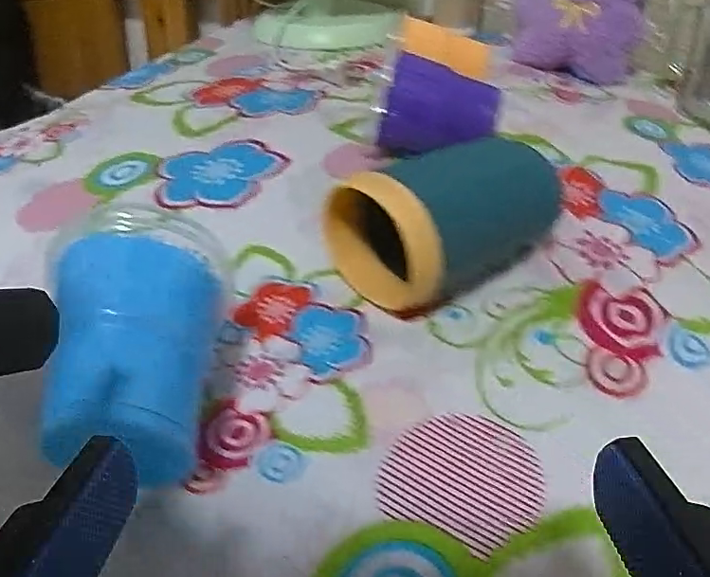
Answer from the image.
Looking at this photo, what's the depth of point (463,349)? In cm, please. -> about 25 cm
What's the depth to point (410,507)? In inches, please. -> about 7 in
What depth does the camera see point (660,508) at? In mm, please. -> about 82 mm
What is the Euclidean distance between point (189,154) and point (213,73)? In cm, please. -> about 18 cm
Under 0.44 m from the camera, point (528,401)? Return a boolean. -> true
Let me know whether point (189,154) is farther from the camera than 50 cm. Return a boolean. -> false
